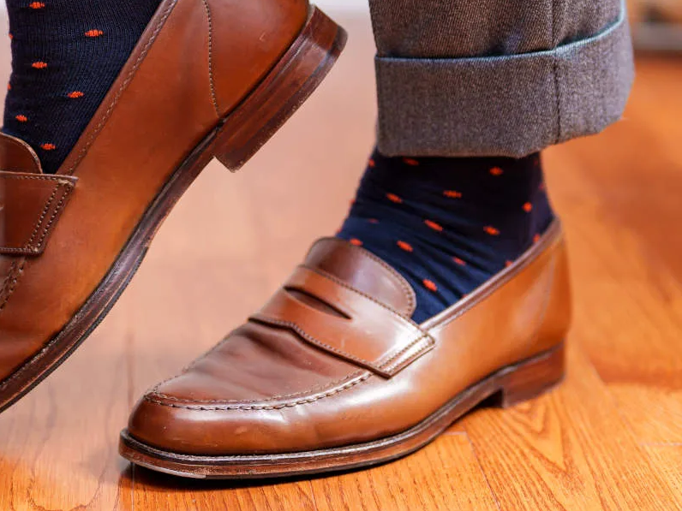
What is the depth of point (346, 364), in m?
1.214
